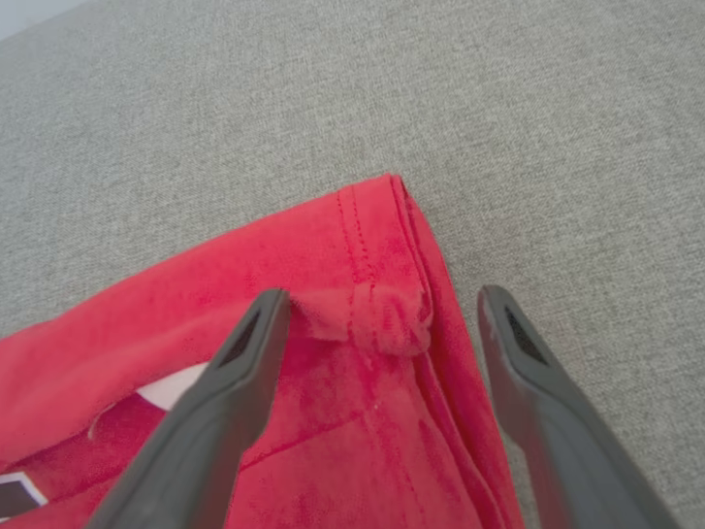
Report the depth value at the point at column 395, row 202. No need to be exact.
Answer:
Approximately 14 centimetres
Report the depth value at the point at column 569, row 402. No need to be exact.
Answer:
Approximately 7 centimetres
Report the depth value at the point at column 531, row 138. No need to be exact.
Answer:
Approximately 16 centimetres
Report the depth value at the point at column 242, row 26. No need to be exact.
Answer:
Approximately 23 centimetres
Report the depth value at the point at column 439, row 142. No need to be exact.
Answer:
Approximately 17 centimetres
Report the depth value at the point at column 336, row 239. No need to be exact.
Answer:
Approximately 14 centimetres
